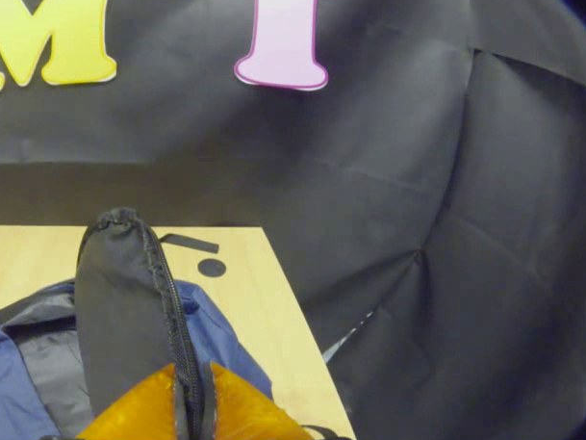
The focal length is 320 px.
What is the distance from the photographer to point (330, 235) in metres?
0.767

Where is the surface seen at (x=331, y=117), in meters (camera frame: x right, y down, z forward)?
(0.089, -0.230, 0.610)

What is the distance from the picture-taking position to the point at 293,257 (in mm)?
795

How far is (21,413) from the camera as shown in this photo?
19.9cm

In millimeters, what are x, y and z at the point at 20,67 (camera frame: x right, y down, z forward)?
(-464, -364, 369)

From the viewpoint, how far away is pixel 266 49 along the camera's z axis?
500 mm

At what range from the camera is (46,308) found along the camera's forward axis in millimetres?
338

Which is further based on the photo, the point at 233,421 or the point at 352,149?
the point at 352,149

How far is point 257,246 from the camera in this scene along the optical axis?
715 millimetres

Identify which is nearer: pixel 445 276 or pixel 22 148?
pixel 22 148

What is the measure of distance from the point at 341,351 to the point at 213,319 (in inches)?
29.72

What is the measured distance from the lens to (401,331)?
83.5cm

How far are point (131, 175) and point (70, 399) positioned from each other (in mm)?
480

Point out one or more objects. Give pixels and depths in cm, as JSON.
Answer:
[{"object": "blue-and-black schoolbag", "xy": [35, 362], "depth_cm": 27.0}]

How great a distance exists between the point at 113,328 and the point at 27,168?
583mm

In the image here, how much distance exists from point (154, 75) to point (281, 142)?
0.282m

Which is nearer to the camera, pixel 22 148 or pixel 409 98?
pixel 22 148

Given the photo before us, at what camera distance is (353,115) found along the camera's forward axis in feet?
2.018
